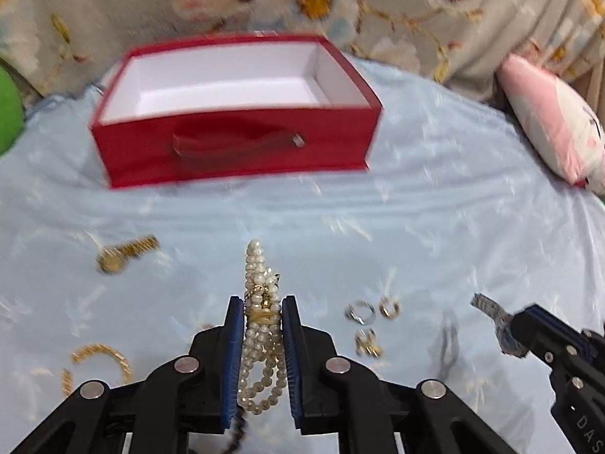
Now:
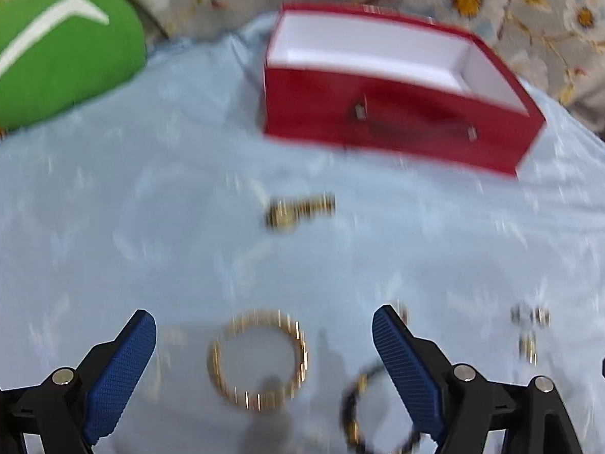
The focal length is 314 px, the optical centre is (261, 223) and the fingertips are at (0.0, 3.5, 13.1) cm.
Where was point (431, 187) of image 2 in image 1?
[257, 203]
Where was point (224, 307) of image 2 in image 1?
[72, 341]
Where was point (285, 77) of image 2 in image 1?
[109, 132]
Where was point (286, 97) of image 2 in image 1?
[115, 149]
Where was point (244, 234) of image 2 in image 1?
[85, 279]
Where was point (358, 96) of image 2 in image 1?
[172, 135]
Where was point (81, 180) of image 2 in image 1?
out of view
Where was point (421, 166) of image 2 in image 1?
[252, 184]
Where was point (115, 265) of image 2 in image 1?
out of view
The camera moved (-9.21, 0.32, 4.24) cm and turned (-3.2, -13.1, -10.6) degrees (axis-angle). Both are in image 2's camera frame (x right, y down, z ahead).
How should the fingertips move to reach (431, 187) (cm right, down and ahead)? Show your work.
Match in image 1: (257, 203)
Lens distortion: too large to triangulate
Depth by eye ≈ 27.6 cm
Right of the camera ≈ 16.8 cm
Down from the camera ≈ -3.6 cm
Offset = (right, down, depth) - fingertips = (16.8, -3.6, 27.6) - (0.0, 3.5, 13.1) = (16.8, -7.1, 14.5) cm
Is that point where the fingertips would close? no
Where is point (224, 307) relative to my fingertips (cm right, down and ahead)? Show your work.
Match in image 1: (72, 341)
Lens distortion: too large to triangulate
Depth by eye ≈ 20.2 cm
Right of the camera ≈ -2.5 cm
Down from the camera ≈ 5.5 cm
Offset = (right, down, depth) - fingertips = (-2.5, 5.5, 20.2) - (0.0, 3.5, 13.1) = (-2.5, 2.0, 7.1) cm
Is that point where the fingertips would close? no
